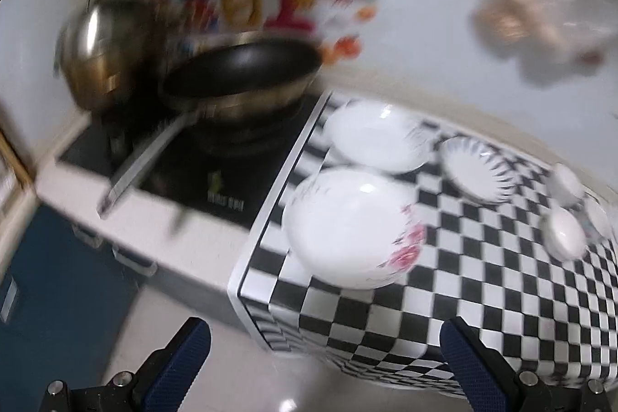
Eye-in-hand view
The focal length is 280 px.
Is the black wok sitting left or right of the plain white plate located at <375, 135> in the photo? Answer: left
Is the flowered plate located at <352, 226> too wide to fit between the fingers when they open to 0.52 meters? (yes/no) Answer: no
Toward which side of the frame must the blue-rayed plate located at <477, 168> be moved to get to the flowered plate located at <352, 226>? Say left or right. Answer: left
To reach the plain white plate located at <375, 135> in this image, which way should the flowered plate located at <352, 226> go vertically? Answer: up
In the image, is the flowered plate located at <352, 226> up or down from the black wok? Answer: down
